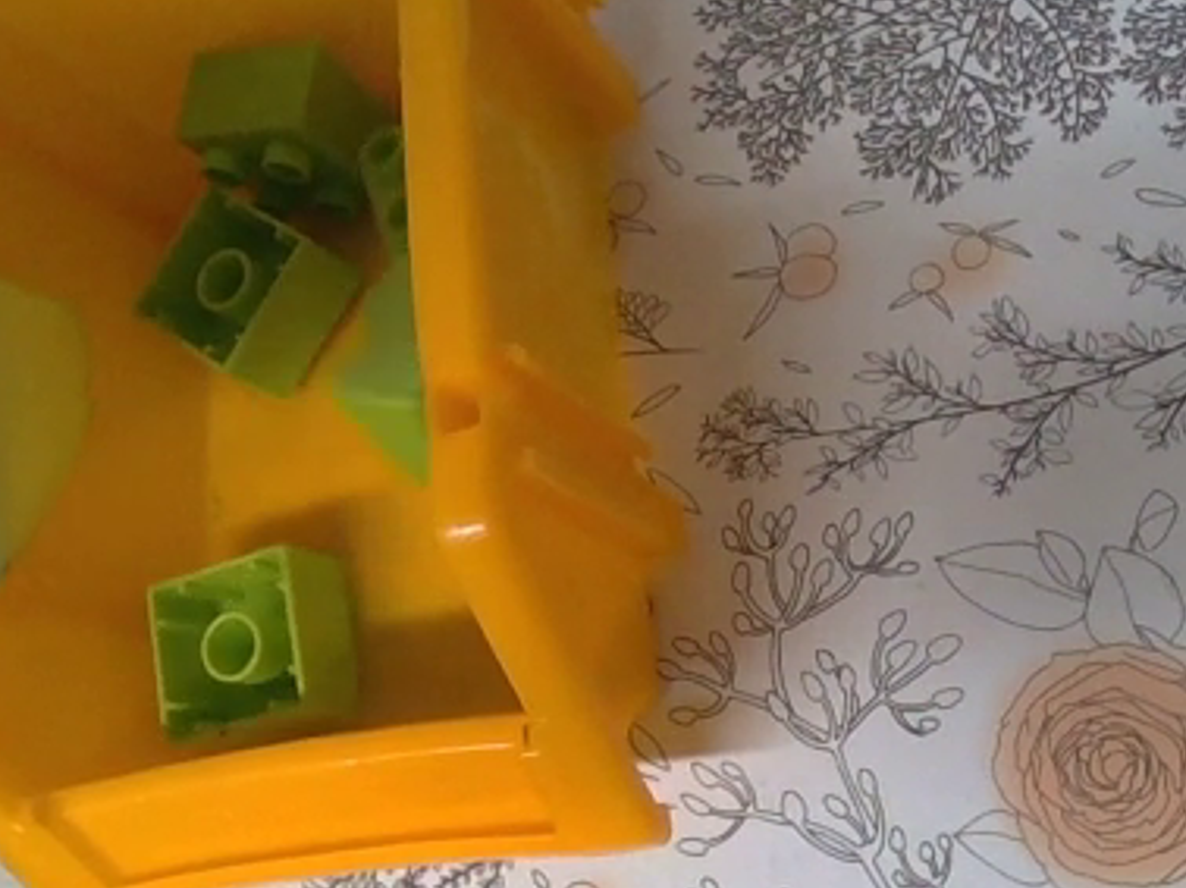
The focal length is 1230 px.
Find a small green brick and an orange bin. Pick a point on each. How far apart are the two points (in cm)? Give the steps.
Small green brick: at (252, 635), depth ≈ 23.4 cm
Orange bin: at (42, 1), depth ≈ 22.6 cm
Gap across the image ≈ 12.4 cm
Depth gap = 23.4 - 22.6 = 0.8 cm
Total distance = sqrt(gap across the image^2 + depth gap^2) = sqrt(12.4^2 + 0.8^2) = 12.4 cm
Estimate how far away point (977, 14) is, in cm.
22.9
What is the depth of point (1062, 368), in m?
0.21
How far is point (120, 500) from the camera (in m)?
0.24
